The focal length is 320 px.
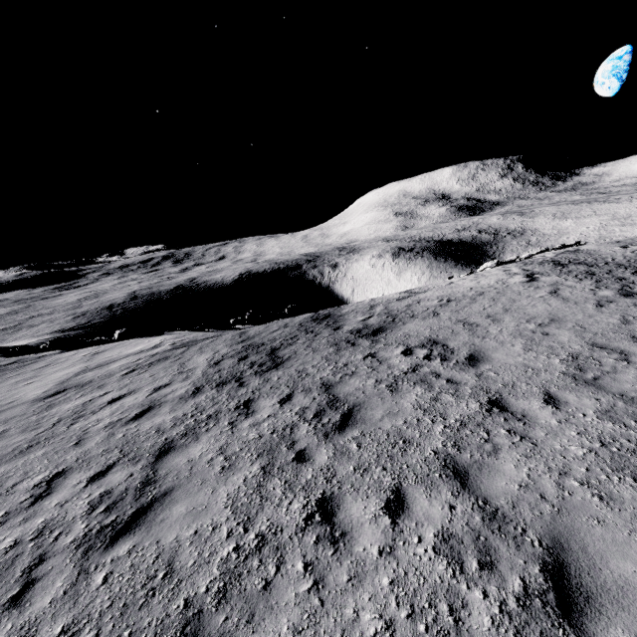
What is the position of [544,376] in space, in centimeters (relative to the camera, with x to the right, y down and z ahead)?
(517, 133, 728)

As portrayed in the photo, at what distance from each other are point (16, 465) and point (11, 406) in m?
5.01

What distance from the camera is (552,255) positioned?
23.2 metres

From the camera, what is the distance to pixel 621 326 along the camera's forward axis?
9.15 m

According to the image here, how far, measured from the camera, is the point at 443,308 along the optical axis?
1394 cm

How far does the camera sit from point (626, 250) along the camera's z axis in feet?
64.4

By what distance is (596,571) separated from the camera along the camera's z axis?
3395 mm

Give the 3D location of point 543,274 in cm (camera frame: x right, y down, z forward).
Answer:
(1207, -237, 1705)

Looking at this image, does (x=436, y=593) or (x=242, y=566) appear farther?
(x=242, y=566)

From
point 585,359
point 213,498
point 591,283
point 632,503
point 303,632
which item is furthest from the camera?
point 591,283

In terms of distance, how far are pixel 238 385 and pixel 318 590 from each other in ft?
21.1

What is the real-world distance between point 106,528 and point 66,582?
32.8 inches

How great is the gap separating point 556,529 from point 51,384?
15.9m

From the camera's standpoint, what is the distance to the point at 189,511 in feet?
16.8

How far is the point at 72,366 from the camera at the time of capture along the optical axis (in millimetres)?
14609

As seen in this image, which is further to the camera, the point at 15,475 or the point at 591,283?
the point at 591,283

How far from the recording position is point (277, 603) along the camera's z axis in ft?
11.8

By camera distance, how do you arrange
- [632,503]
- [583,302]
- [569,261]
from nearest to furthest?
1. [632,503]
2. [583,302]
3. [569,261]

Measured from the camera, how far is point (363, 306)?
17078 mm

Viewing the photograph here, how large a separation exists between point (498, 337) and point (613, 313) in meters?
4.04

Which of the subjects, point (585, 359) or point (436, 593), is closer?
point (436, 593)

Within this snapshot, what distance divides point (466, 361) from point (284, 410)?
16.5ft

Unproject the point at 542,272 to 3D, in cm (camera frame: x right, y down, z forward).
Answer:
(1237, -255, 1755)
